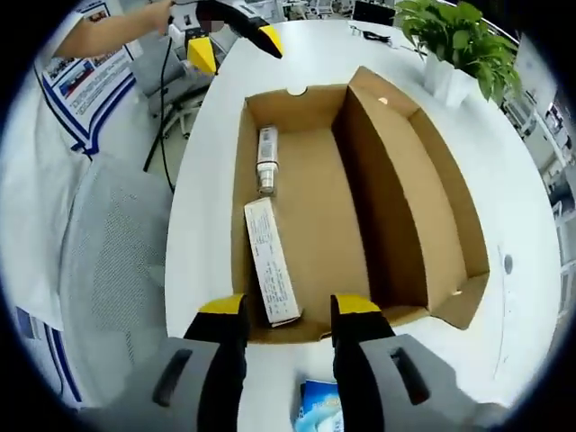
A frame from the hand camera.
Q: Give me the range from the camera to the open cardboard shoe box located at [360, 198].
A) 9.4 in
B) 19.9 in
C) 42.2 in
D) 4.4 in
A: A
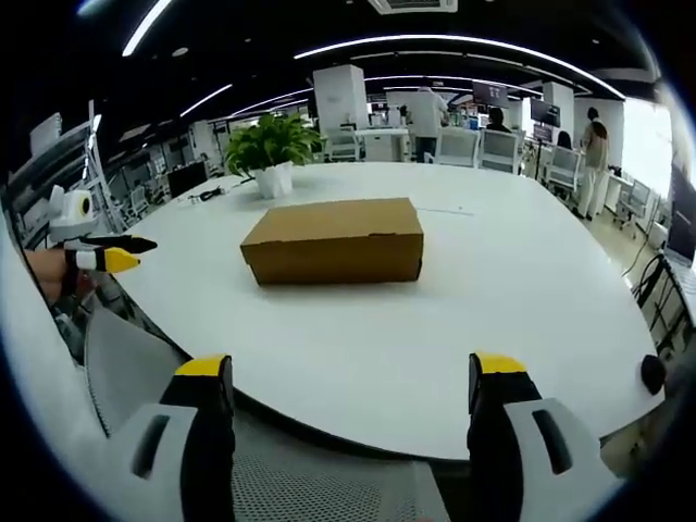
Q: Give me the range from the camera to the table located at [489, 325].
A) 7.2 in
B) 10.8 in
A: B
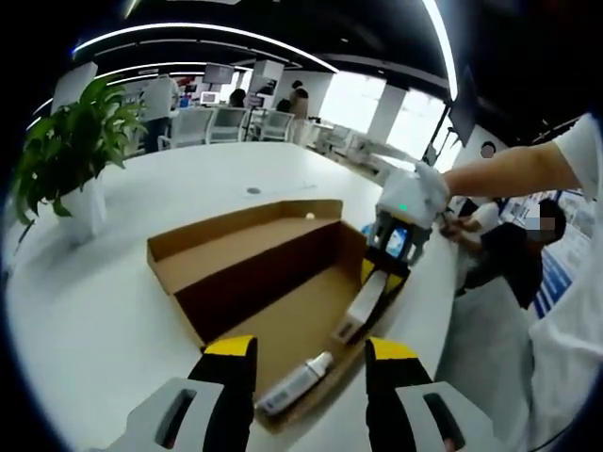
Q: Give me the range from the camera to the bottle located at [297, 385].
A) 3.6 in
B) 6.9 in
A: B
